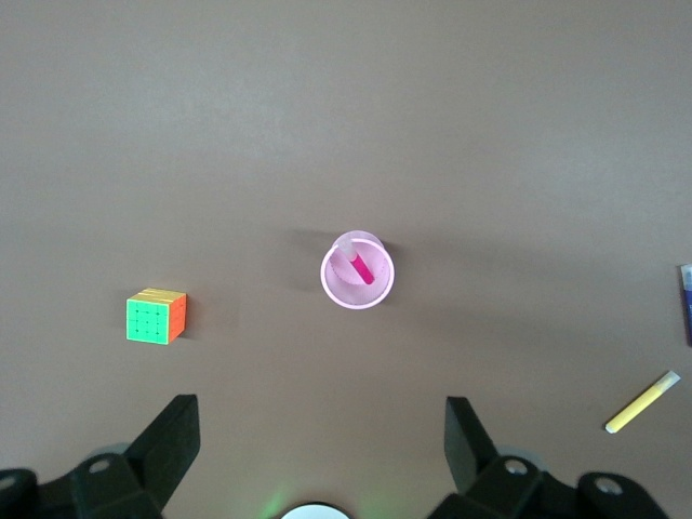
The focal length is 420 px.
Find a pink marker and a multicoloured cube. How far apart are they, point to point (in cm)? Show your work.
Pink marker: pixel (344, 243), depth: about 53.1 cm
Multicoloured cube: pixel (155, 310), depth: about 57.9 cm
Gap in the image plane: about 27.8 cm
Depth gap = 57.9 - 53.1 = 4.8 cm
Distance = sqrt(gap in the image plane^2 + depth gap^2) = sqrt(27.8^2 + 4.8^2) = 28.2 cm
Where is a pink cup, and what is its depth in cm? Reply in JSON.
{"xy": [344, 285], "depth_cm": 60.6}
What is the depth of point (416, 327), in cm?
63.0
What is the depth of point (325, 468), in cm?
68.5
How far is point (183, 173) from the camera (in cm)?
59.5
